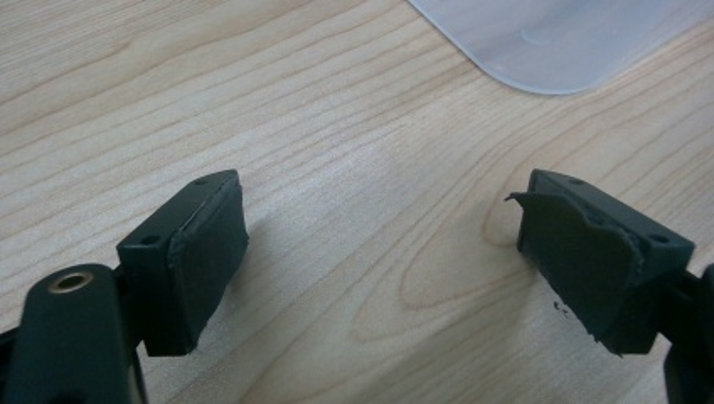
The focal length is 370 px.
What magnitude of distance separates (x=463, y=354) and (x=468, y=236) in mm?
32

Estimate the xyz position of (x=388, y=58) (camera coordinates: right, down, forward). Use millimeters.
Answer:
(11, -53, 133)

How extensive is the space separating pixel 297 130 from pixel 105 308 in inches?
3.08

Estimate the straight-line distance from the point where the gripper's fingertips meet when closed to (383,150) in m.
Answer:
0.020

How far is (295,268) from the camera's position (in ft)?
0.336

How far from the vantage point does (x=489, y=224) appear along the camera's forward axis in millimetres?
108

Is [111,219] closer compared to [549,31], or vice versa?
[111,219]

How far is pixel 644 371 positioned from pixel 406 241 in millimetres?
68

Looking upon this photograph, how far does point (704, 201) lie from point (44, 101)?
21.7cm

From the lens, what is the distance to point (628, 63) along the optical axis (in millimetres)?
134

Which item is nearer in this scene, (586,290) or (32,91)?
(586,290)

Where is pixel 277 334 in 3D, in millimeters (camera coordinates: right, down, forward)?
(-21, 35, 96)

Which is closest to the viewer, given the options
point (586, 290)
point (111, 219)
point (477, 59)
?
point (586, 290)

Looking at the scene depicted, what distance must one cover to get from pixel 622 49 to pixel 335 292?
13.8cm

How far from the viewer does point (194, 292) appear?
70 mm

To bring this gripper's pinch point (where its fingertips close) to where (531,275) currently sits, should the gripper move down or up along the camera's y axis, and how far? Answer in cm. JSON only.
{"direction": "down", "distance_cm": 1.9}

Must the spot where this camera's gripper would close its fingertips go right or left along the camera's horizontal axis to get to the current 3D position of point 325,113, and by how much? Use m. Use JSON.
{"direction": "left", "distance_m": 0.020}

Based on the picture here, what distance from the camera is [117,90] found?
4.97 inches

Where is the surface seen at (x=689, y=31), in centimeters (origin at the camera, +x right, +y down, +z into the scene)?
(12.8, -6.6, 14.1)

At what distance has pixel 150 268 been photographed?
63 mm

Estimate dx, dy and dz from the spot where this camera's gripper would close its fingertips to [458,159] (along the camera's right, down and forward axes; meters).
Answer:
(0.023, -0.016, 0.005)

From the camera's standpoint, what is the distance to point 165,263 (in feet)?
0.206

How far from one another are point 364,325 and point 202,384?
4.3 cm

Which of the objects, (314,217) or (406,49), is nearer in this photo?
(314,217)

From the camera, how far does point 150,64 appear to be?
131 mm

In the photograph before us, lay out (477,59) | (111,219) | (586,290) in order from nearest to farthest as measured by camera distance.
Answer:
(586,290)
(111,219)
(477,59)

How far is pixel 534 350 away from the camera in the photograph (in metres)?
0.095
